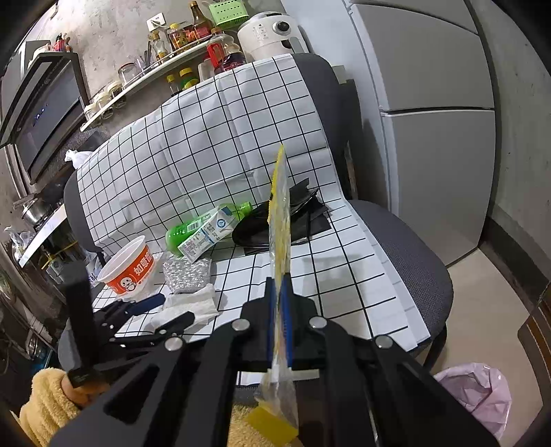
Compute the depth of the chair at (406, 254) in camera coordinates. -> approx. 24.0 centimeters
Does the gap between the lens and pixel (340, 220) exceed 23 centimeters? (Y/N) -> Y
Which is nearer in depth, pixel (175, 70) or pixel (232, 281)? -> pixel (232, 281)
Could you estimate how far pixel (160, 83) is from the camera? -> approx. 65.7 centimeters
Please tell me the depth of pixel (301, 368) as seen from the camera. -> approx. 6.4 centimeters
What's the camera's distance to pixel (402, 216)? -> approx. 48.2 centimeters
Please give distance of pixel (301, 368) from the chair at (406, 254). -> approx. 24.1 centimeters
